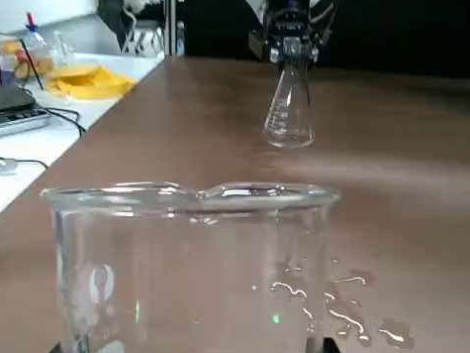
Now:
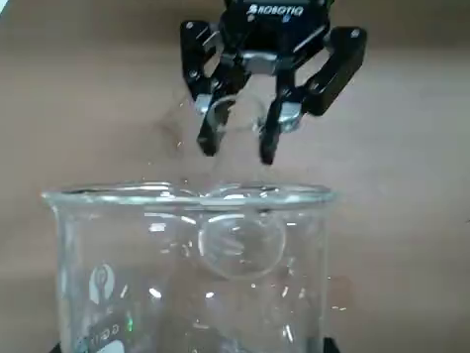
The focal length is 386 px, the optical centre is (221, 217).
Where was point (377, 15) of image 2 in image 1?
[418, 140]
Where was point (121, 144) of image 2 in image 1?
hidden
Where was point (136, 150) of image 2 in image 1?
hidden
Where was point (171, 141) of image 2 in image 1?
hidden
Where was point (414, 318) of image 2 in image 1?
out of view
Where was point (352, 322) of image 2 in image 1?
out of view
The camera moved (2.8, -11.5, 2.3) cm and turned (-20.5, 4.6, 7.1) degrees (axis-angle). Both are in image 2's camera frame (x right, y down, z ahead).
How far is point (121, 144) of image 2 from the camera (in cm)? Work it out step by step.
Same point in image 1: hidden, so can't triangulate
Depth ≈ 48.2 cm
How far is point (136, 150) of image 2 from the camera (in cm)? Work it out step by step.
Same point in image 1: hidden, so can't triangulate
Depth ≈ 47.7 cm
